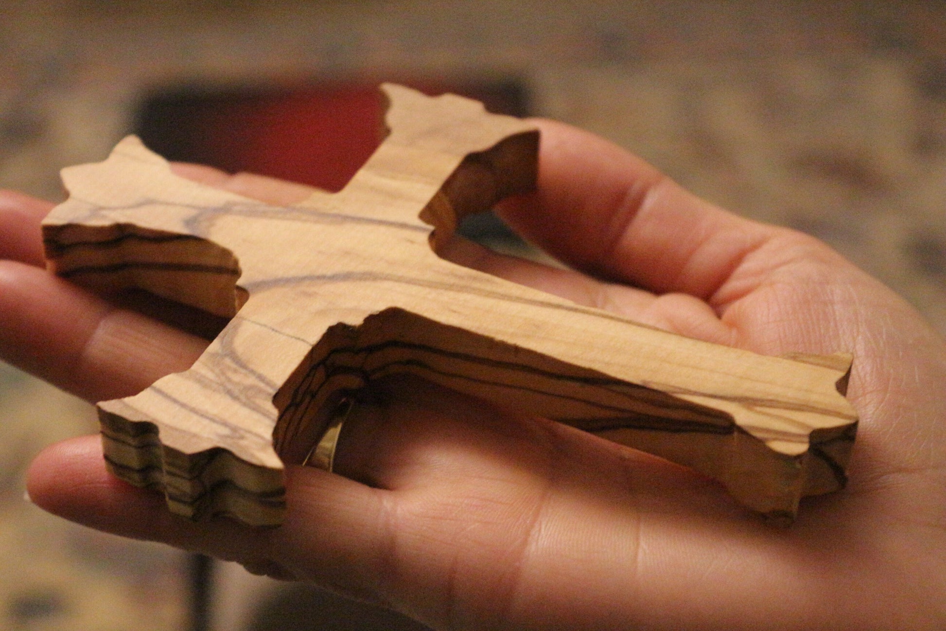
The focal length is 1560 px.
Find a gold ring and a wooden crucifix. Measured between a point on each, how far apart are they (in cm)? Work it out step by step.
Gold ring: at (329, 439), depth ≈ 22.9 cm
Wooden crucifix: at (407, 318), depth ≈ 21.9 cm
Difference across the image ≈ 2.1 cm
Depth difference = 22.9 − 21.9 = 1.0 cm
Total distance = √(difference across the image² + depth difference²) = √(2.1² + 1.0²) = 2.3 cm
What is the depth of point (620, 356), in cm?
21.1
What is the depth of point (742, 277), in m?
0.26
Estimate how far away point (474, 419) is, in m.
0.23
